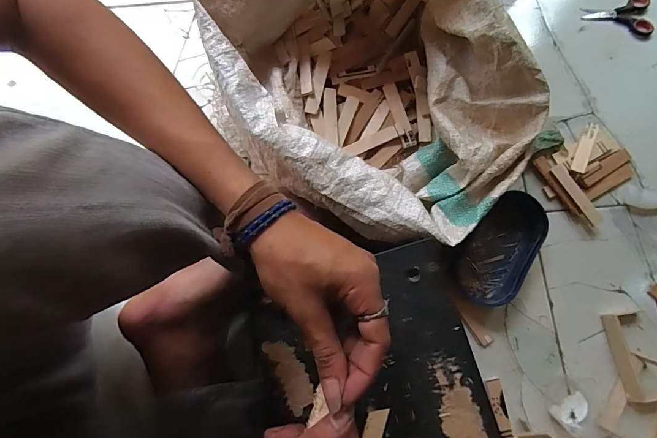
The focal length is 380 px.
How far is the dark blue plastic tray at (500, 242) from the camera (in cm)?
51.5
